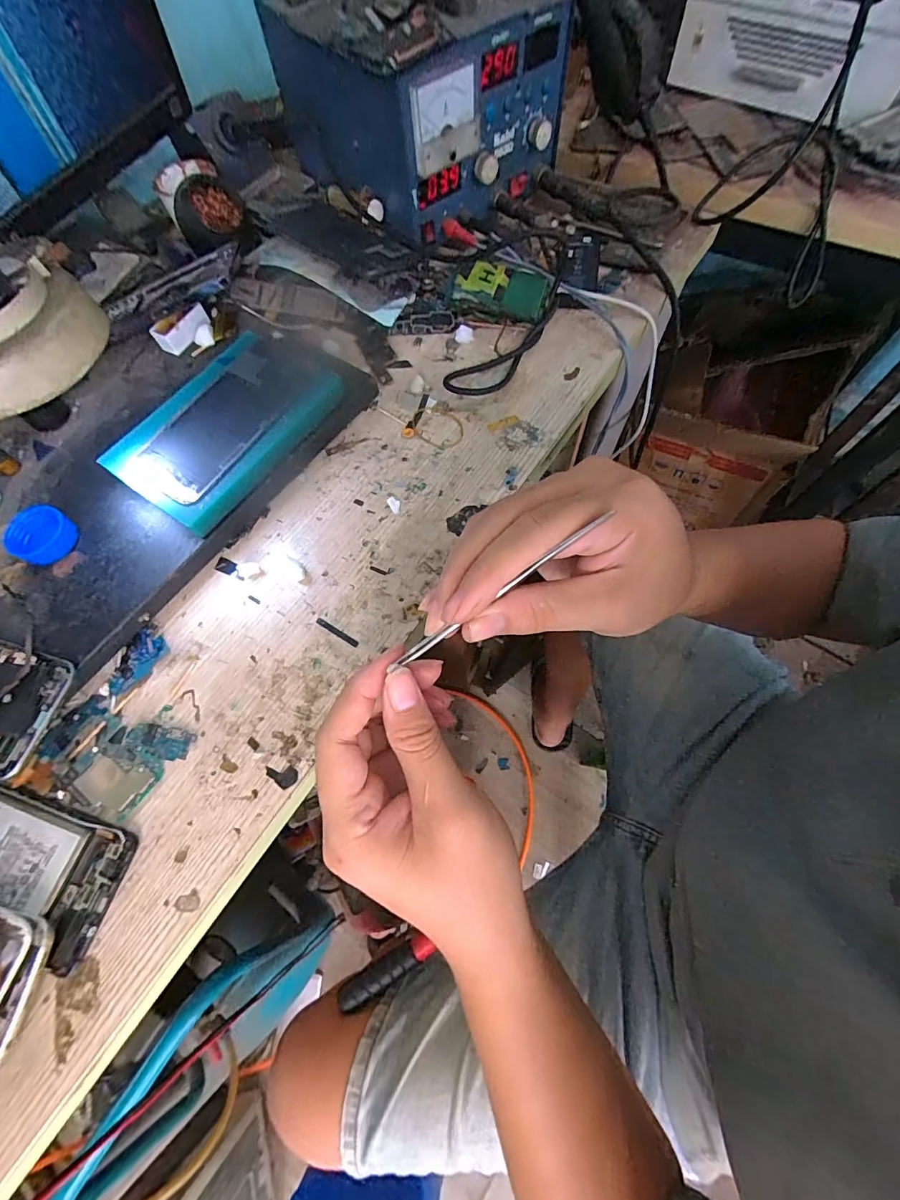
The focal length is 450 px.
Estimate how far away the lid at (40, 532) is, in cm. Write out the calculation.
Opposite edges: (2, 536), (79, 536)
Physical size ≈ 5.5 cm
Size in the image = 79 − 2 = 77 px
Distance = focal length × physical size ÷ size in the image = 450 × 5.5 ÷ 77 = 32.1 cm
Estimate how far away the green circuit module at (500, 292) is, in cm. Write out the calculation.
Opposite edges: (453, 279), (545, 304)
Physical size ≈ 8.5 cm
Size in the image = √((545 − 453)² + (304 − 279)²) = 95 px
Distance = focal length × physical size ÷ size in the image = 450 × 8.5 ÷ 95 = 40.3 cm
